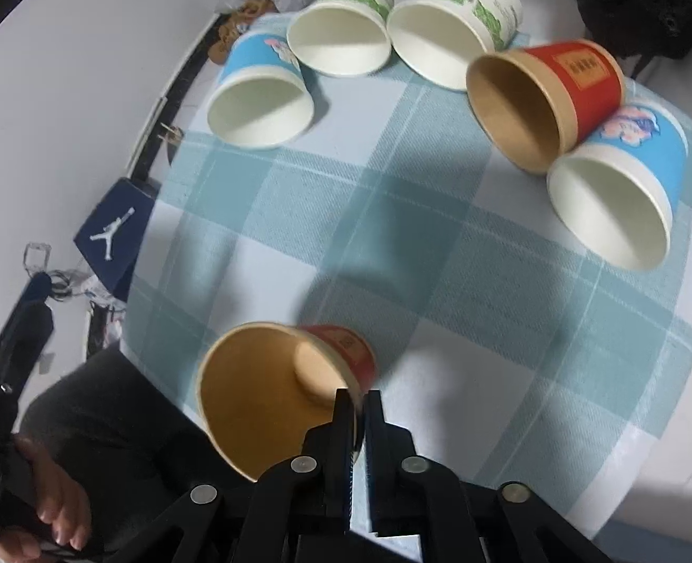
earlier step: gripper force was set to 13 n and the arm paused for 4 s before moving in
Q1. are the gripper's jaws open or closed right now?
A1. nearly closed

Q2. Estimate the camera's range to the surface at (405,485). (in mm)
A2. 67 mm

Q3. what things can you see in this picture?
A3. several paper cups lying on a blue-green and white cloth, a dark blue box with a white logo, part of a person's hand and dark clothing, and black gripper jaws.

Q4. From the camera, how far is the surface at (269,494) in mm?
A4. 60 mm

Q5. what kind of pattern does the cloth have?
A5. a checked plaid pattern

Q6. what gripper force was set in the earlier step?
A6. 13 n

Q7. Need depth of the red paper cup @ (292,392) from the camera. (in mm)
A7. 164 mm

Q8. the depth at the surface at (529,334) in mm?
A8. 157 mm

